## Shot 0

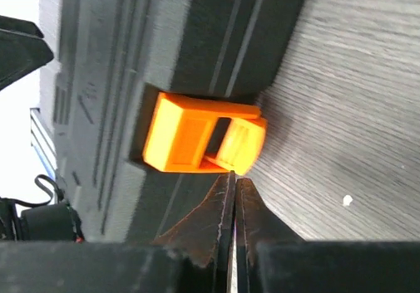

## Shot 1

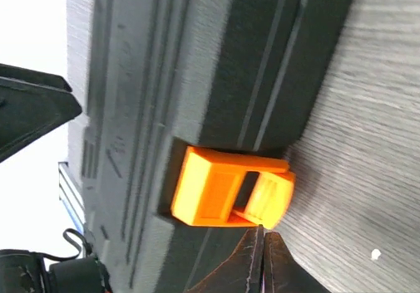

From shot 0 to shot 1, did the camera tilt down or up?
up
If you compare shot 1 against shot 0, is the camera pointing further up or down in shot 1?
up
